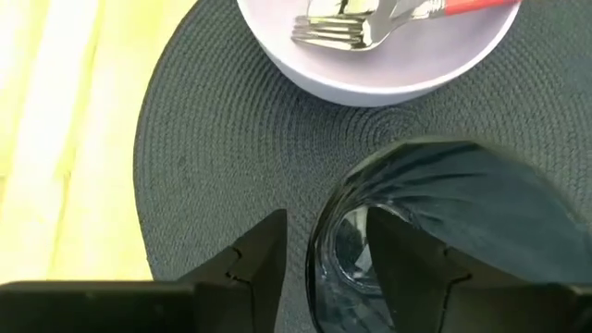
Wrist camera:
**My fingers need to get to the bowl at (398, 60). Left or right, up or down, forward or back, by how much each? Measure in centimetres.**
right: 5.6 / up: 5.3 / forward: 11.6

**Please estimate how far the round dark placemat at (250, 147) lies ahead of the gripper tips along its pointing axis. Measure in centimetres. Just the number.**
11.0

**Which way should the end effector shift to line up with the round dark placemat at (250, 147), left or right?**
left

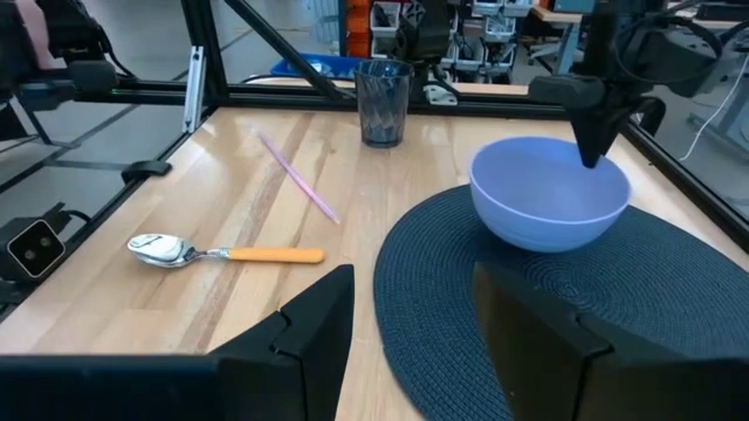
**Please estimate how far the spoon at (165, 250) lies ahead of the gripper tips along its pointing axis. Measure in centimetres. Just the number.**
23.8

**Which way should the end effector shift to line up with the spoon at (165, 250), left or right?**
left

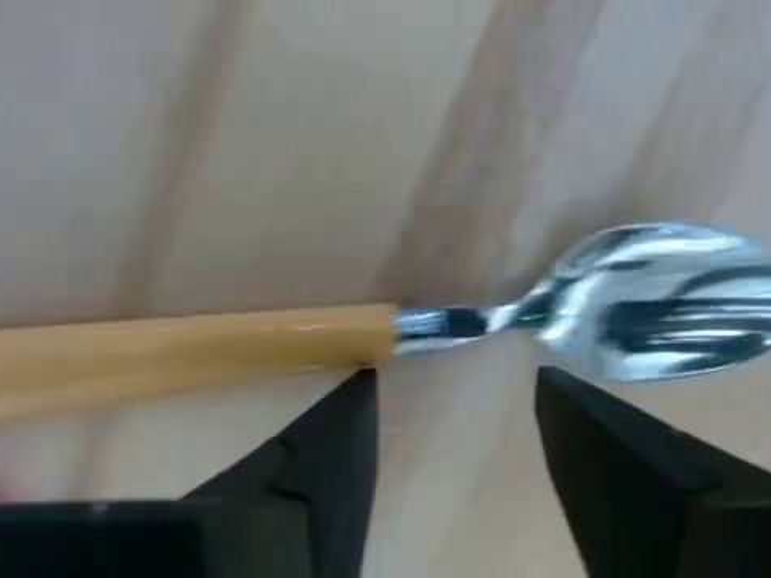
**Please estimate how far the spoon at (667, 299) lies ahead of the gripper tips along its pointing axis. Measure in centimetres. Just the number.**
0.7

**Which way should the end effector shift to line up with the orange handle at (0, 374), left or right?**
left

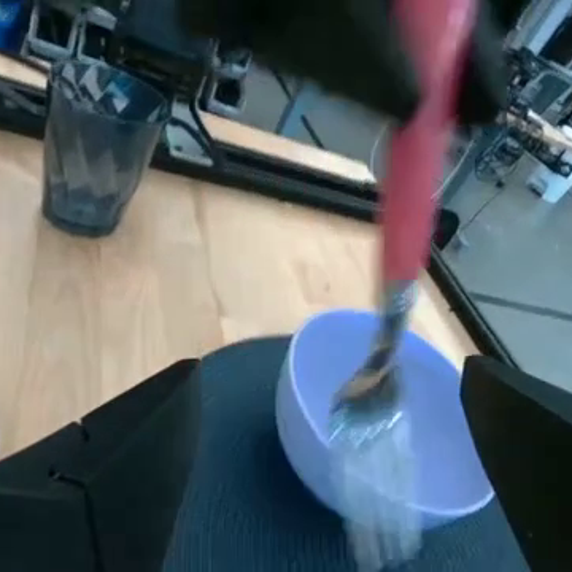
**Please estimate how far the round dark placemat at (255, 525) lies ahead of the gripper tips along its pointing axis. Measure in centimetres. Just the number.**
13.5

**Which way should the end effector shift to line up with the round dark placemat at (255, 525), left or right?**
left

